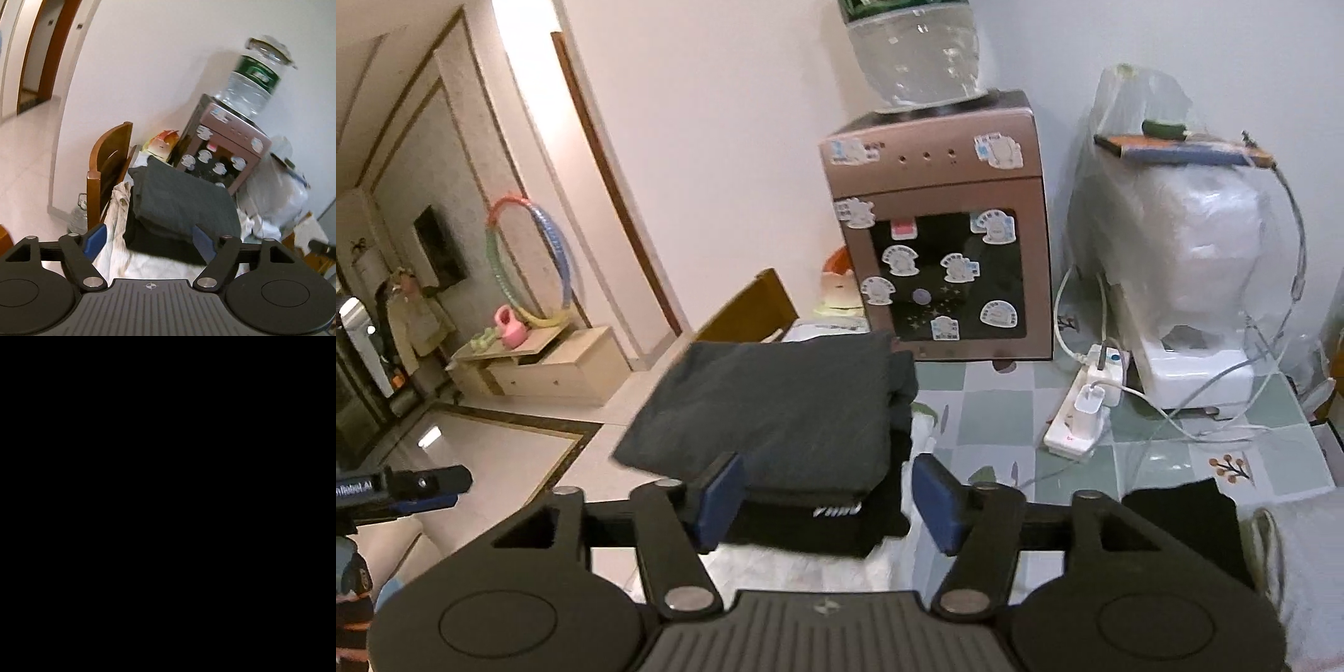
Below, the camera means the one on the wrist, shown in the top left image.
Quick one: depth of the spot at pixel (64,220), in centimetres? about 121.3 cm
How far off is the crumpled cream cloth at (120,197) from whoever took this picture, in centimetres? about 46.6 cm
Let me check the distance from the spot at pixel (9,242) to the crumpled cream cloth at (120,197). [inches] about 11.3 in
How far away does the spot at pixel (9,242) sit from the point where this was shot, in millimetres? about 215 mm
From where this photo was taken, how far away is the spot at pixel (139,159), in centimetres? about 72.9 cm
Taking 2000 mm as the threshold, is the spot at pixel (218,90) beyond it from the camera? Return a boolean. false
